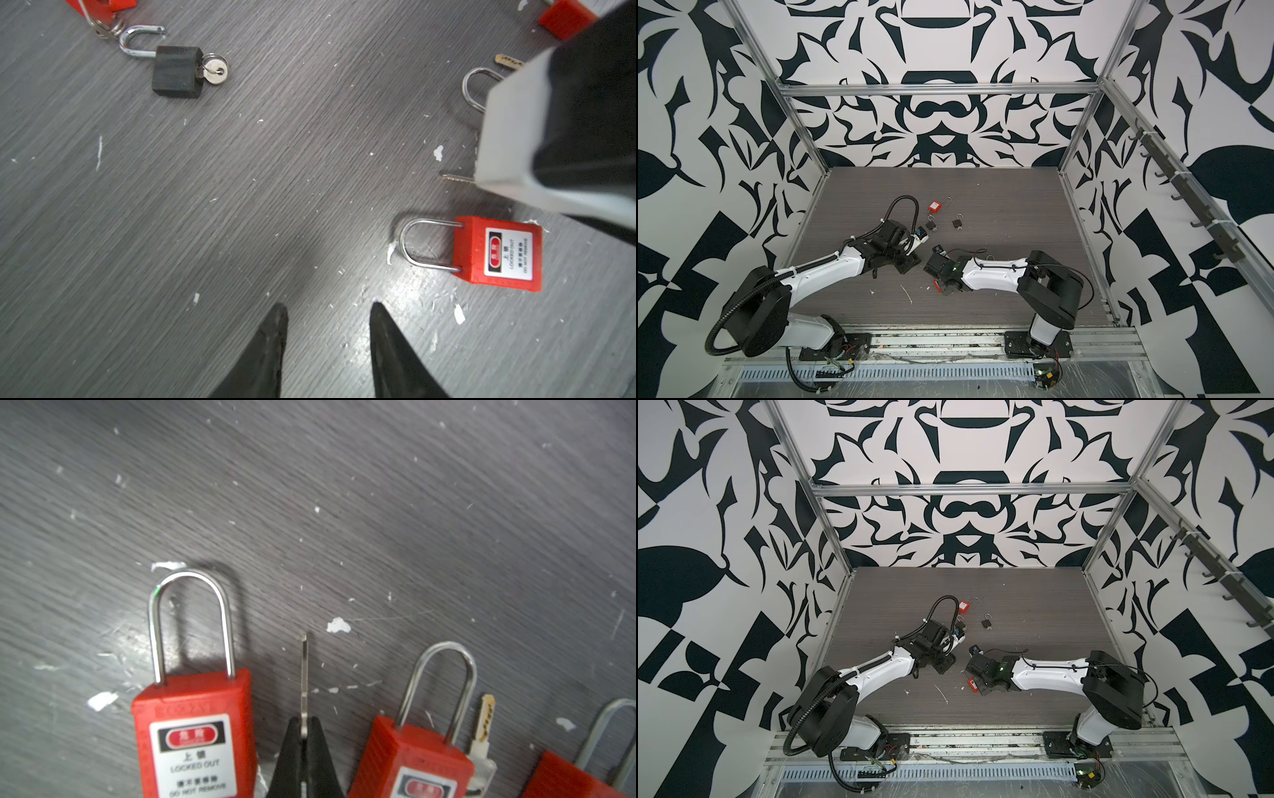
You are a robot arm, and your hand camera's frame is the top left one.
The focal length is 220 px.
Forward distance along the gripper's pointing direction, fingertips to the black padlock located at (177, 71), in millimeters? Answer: Approximately 110 millimeters.
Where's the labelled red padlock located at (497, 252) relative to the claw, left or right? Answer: Going by the photo, right.
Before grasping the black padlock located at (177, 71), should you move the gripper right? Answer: no
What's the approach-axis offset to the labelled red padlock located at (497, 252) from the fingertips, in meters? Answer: The labelled red padlock located at (497, 252): 0.044 meters.
